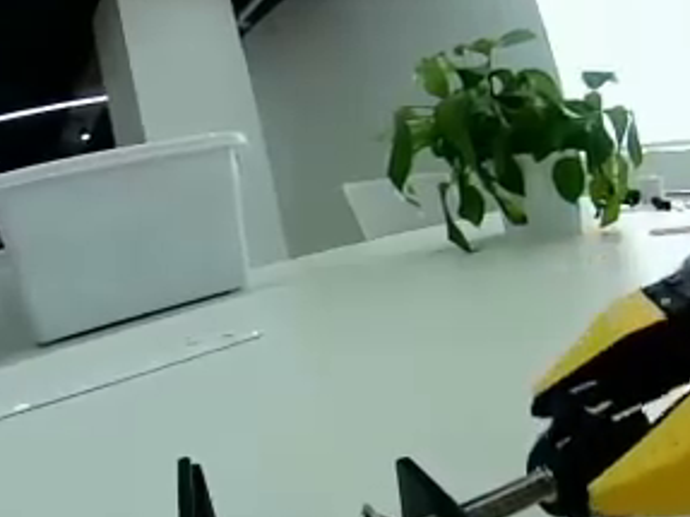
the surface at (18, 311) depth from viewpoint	0.629 metres
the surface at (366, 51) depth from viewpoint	3.062 metres
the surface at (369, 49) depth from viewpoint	3.048 metres
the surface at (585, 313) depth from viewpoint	0.334 metres
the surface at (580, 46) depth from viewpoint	2.026 metres
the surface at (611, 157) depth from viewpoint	0.654 metres
